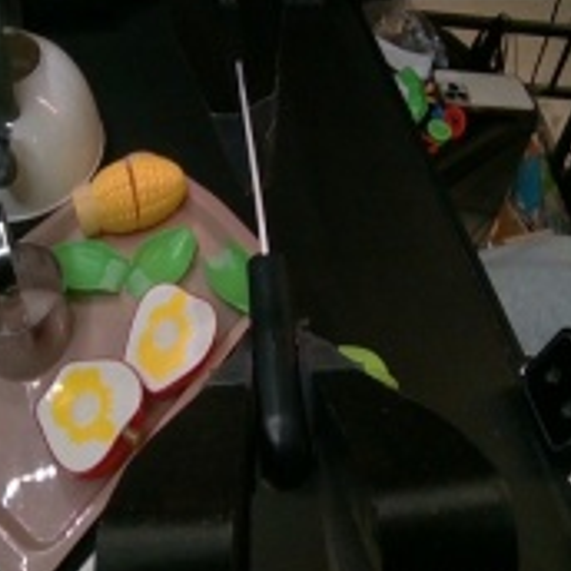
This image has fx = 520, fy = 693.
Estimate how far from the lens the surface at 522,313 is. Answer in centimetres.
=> 55.9 cm, roughly.
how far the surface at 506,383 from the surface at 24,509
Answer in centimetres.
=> roughly 28.8 cm
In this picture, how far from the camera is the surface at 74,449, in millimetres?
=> 254 mm from the camera.
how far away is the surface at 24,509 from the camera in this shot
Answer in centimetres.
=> It's about 25.8 cm away.
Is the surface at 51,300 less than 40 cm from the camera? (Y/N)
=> Y
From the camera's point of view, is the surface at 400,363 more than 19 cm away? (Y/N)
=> Y
